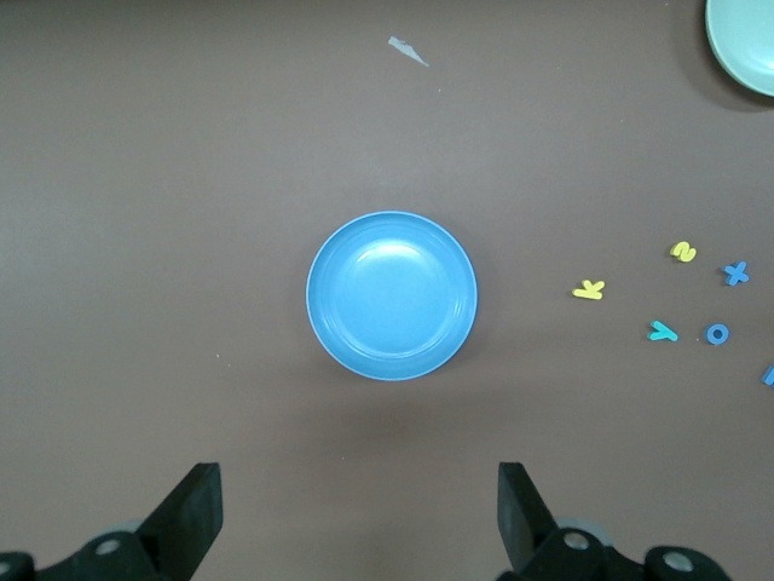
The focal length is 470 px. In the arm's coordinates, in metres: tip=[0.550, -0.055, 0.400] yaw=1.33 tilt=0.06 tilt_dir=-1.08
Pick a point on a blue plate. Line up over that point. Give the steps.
Blue plate: pixel (392, 295)
Spot straight below the gripper: (398, 304)
Offset right in the picture: about -0.008 m
Offset up in the picture: about 0.010 m
Picture right, in the arm's axes = (cos(yaw), sin(yaw)) = (cos(1.33), sin(1.33)) = (0.238, 0.971)
Picture up, in the arm's axes = (-sin(yaw), cos(yaw)) = (-0.971, 0.238)
Move = offset right * picture right + offset up * picture up = -0.008 * (0.238, 0.971) + 0.010 * (-0.971, 0.238) = (-0.012, -0.005) m
Goal = tip + move = (0.550, -0.055) + (-0.012, -0.005) = (0.538, -0.060) m
Distance to move = sqrt((-0.012)^2 + (-0.005)^2) = 0.013 m
Already lined up (within 0.02 m)? 0.013 < 0.02, so yes
